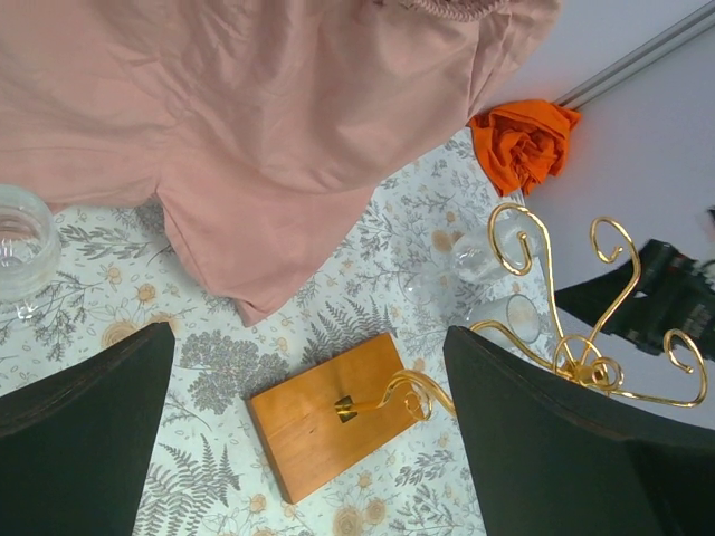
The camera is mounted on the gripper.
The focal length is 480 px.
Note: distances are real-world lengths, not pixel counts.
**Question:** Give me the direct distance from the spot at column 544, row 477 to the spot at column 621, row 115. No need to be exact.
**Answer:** 96 centimeters.

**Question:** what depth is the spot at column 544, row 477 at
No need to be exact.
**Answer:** 9 centimeters.

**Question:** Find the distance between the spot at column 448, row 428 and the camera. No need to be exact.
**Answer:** 67 centimeters.

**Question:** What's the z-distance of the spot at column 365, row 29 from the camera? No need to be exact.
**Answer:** 34 centimeters.

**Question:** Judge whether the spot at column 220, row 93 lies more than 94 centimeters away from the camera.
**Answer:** No.

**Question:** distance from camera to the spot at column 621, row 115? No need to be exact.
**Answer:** 89 centimeters.

